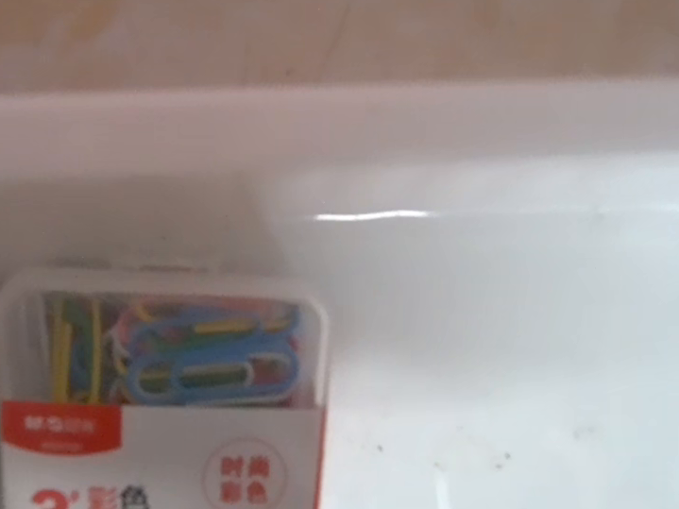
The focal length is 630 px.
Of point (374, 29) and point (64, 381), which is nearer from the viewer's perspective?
point (64, 381)

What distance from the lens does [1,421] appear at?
0.084 m

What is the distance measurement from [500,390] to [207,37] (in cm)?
8.5

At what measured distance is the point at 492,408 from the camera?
13.5 cm

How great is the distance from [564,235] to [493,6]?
4.2 centimetres

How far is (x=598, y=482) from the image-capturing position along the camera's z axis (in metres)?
0.145

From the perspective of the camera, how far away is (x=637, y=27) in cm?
13.3

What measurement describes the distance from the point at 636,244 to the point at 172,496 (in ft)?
0.331

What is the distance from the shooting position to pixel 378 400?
0.421 feet

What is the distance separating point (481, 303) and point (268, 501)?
58mm

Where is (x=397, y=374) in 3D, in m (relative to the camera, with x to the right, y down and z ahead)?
(0.010, 0.023, 0.129)

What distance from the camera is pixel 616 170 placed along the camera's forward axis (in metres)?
0.135

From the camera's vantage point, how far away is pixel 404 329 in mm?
128

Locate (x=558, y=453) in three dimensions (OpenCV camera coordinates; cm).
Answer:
(4.5, 4.0, 14.2)

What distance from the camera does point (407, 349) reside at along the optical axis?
12.8 cm

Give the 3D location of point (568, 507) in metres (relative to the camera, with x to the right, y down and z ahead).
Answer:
(0.048, 0.052, 0.144)

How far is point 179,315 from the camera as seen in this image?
0.095 meters

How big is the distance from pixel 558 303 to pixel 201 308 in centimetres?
7.5
